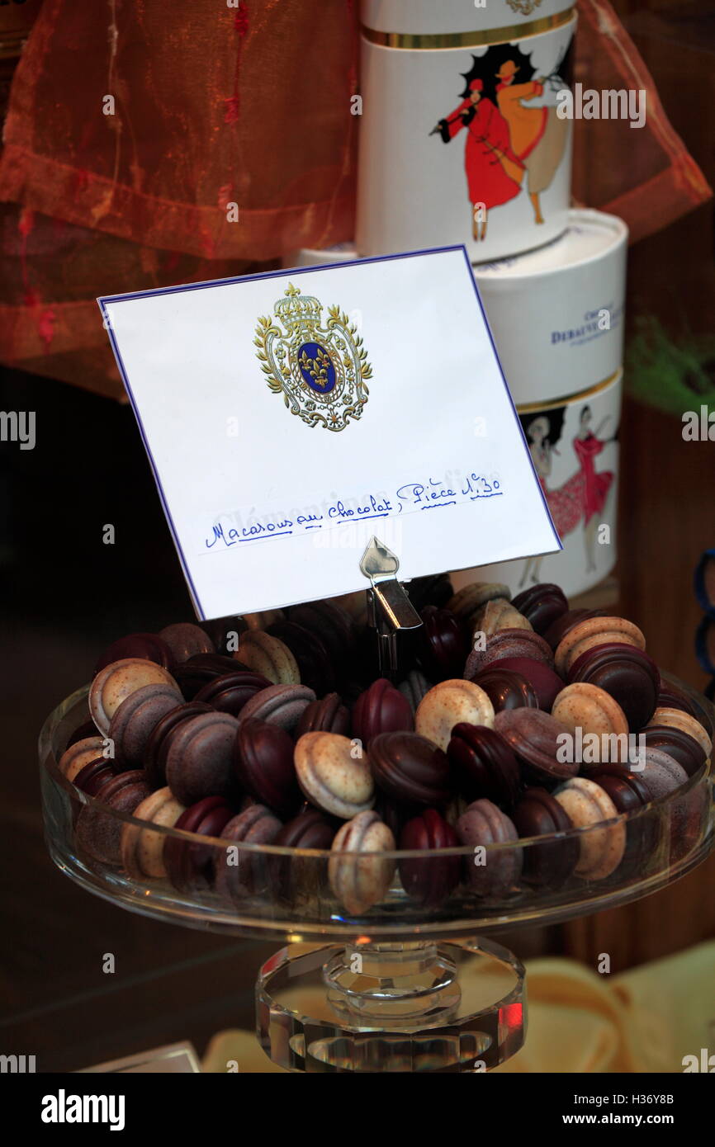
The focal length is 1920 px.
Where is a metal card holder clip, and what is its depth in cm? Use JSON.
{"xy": [387, 603], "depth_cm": 69.6}
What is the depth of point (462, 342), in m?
0.740
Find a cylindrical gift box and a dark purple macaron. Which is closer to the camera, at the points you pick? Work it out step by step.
Cylindrical gift box: pixel (565, 390), depth ≈ 92.1 cm
Dark purple macaron: pixel (550, 851), depth ≈ 62.3 cm
Depths: 62.3 < 92.1
Closer: dark purple macaron
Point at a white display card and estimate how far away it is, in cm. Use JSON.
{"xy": [326, 426], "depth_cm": 71.6}
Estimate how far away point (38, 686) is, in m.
0.947
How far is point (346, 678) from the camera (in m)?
0.738
